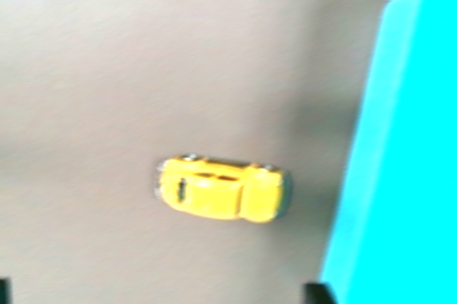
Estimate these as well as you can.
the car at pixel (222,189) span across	0.048 meters.
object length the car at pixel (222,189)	0.115 meters.
